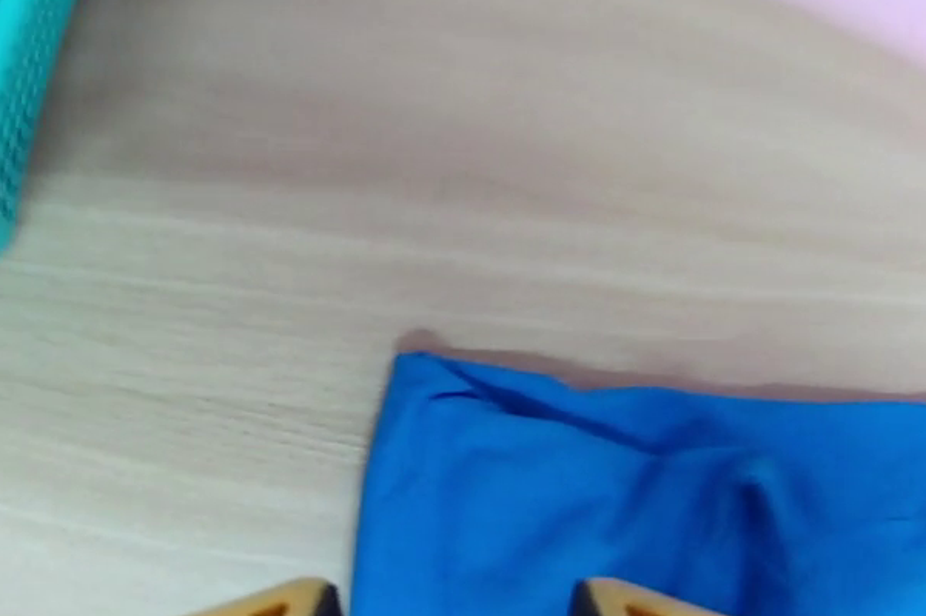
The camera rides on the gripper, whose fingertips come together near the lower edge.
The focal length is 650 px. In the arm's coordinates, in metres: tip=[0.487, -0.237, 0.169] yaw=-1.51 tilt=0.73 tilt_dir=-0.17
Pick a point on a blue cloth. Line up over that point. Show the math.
Blue cloth: pixel (811, 521)
Where the gripper would land: (369, 502)
Error right in the picture ≈ 0.222 m
Error up in the picture ≈ -0.028 m
Picture right, in the arm's axes = (cos(yaw), sin(yaw)) = (cos(-1.51), sin(-1.51)) = (0.061, -0.998)
Picture up, in the arm's axes = (-sin(yaw), cos(yaw)) = (0.998, 0.061)
Move = error right × picture right + error up × picture up = 0.222 × (0.061, -0.998) + (-0.028) × (0.998, 0.061) = (-0.014, -0.223) m
Target = tip + move = (0.487, -0.237) + (-0.014, -0.223) = (0.473, -0.460) m
Length of the move = √((-0.014)² + (-0.223)²) = 0.223 m
Lined up to begin with (within 0.02 m)? 0.223 ≥ 0.02, so no
